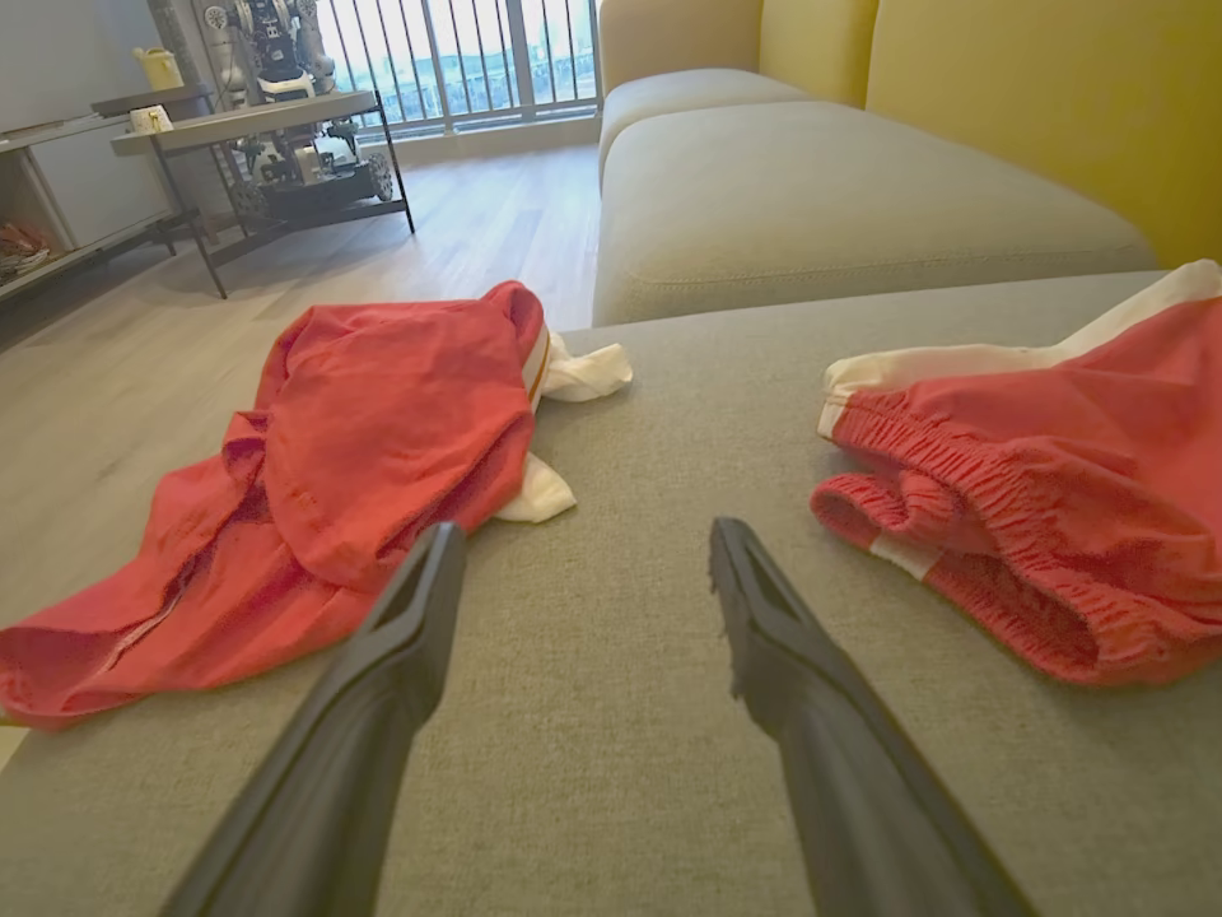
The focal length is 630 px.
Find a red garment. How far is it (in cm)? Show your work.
Pixel: (376, 447)
Endpoints: (27, 722), (536, 299)
Span in pixels = √((536 − 27)² + (722 − 299)²) = 662 px
True span ≈ 28.3 cm
Depth = focal length × true span / span in pixels = 630 × 28.3 / 662 = 26.9 cm
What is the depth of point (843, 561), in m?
0.23
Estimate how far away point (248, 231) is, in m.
2.29
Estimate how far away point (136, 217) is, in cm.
206.9
